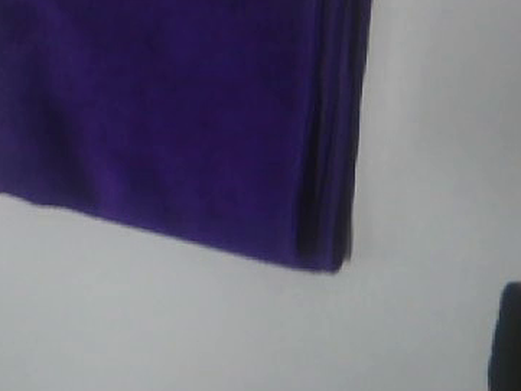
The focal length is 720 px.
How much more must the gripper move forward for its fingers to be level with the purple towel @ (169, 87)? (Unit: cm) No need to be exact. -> 16 cm
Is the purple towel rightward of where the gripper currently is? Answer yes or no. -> no
